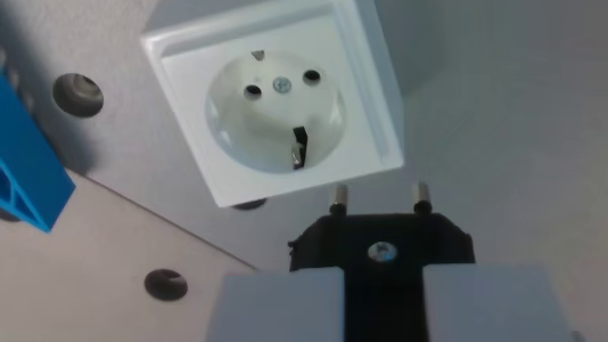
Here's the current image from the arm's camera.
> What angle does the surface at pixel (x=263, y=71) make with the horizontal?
Approximately 7°.
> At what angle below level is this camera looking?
Approximately 56°.
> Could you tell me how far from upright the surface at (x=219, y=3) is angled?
Approximately 3°.
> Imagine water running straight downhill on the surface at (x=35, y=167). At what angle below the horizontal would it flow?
Approximately 88°.
